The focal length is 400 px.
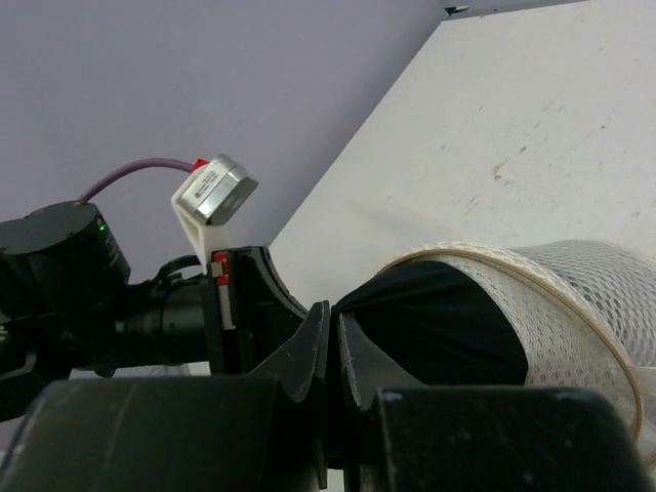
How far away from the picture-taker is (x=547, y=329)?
15.6cm

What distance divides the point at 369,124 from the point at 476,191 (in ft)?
0.913

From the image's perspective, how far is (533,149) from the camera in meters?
0.399

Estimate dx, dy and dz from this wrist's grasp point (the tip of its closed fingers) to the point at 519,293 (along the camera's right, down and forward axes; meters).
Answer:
(0.072, -0.002, 0.005)

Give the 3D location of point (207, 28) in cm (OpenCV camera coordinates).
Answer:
(-17.7, -30.8, 54.8)

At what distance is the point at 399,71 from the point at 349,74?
101 millimetres

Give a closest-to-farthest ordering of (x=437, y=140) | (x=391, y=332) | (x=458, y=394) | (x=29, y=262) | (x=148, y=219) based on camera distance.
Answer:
1. (x=458, y=394)
2. (x=391, y=332)
3. (x=29, y=262)
4. (x=437, y=140)
5. (x=148, y=219)

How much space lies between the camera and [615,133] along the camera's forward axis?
1.139 feet

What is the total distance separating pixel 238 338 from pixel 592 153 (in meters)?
0.336

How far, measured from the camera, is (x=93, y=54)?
19.78 inches

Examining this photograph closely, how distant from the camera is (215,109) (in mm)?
592

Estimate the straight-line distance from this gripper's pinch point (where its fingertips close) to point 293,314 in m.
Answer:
0.125

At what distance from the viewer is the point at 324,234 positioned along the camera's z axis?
571 millimetres

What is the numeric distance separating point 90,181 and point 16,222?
0.353 m

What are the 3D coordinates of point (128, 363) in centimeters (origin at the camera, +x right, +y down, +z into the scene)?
(-14.0, 7.5, 27.1)

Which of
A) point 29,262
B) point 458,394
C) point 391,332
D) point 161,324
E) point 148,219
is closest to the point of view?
point 458,394

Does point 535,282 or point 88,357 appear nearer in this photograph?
point 535,282

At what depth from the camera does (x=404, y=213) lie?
0.480 meters

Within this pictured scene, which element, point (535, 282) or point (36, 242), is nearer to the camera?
point (535, 282)

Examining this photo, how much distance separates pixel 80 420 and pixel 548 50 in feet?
1.817

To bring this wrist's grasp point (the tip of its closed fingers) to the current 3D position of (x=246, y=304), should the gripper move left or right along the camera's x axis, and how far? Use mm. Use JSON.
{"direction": "left", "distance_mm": 56}

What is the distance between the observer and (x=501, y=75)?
0.488 metres

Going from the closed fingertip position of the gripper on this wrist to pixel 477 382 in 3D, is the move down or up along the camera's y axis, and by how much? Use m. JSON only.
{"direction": "down", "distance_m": 0.031}

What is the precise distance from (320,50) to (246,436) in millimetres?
683

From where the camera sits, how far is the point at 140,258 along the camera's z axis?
2.038ft

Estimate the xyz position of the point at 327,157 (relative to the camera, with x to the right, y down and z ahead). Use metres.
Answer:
(-0.015, -0.165, 0.701)

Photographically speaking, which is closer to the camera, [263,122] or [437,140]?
[437,140]
